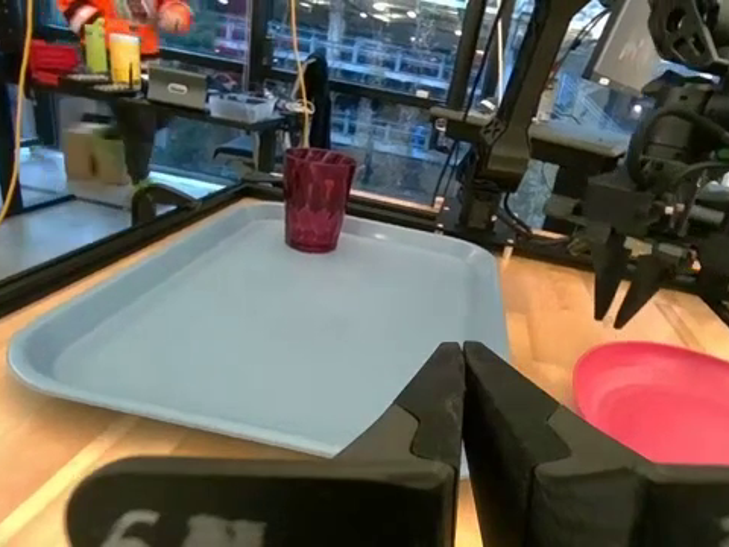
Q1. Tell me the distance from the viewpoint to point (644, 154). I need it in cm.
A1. 38.0 cm

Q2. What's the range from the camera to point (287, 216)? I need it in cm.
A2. 63.2 cm

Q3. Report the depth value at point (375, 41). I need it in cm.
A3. 325.8 cm

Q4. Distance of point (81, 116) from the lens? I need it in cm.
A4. 330.2 cm

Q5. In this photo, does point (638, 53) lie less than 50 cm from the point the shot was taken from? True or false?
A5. False

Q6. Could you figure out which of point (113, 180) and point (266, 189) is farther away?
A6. Point (113, 180)

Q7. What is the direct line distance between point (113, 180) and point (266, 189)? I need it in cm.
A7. 281.6 cm

